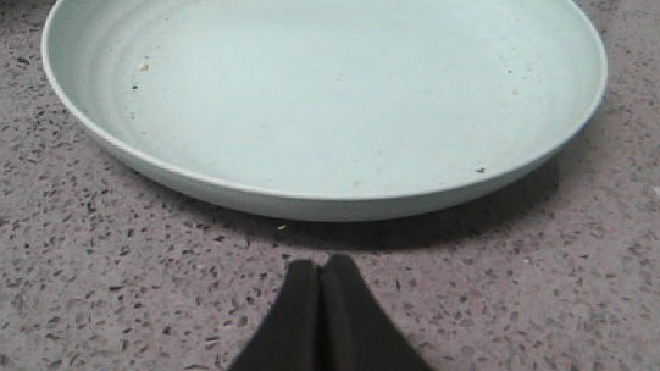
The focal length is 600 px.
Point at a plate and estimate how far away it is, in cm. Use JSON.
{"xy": [289, 68], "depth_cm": 24.0}
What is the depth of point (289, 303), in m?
0.094
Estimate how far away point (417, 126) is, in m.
0.214
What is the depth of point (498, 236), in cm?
17.9
